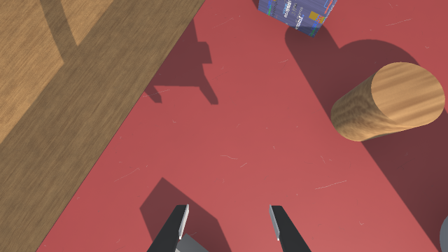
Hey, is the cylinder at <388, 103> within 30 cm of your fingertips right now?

Yes

